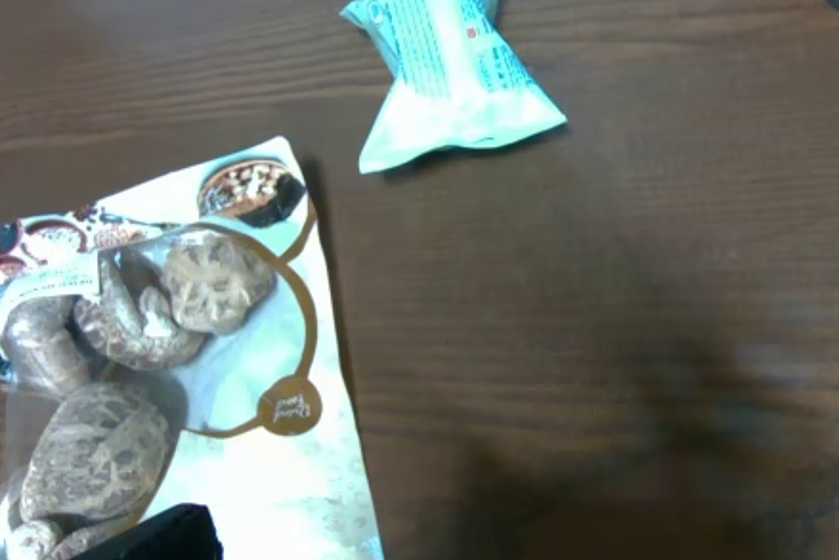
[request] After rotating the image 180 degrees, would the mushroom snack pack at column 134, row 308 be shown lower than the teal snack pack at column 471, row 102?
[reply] No
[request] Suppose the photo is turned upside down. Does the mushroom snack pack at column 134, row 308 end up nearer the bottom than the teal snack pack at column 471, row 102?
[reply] No
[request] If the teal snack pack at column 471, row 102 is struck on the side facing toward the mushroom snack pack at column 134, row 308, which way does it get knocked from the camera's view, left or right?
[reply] Right
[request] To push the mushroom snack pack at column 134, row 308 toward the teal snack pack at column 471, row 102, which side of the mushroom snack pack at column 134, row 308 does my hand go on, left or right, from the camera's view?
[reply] Left
